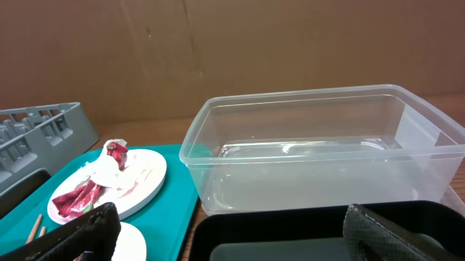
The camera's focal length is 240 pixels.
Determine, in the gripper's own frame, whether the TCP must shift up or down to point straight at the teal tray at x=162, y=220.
down
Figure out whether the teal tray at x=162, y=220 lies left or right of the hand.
left
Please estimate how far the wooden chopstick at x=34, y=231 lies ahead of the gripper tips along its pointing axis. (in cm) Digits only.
17
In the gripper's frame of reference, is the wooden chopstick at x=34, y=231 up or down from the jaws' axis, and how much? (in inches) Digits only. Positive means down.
8
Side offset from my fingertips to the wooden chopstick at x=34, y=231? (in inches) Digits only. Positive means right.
-11
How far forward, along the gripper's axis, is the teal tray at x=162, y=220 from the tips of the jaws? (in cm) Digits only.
18
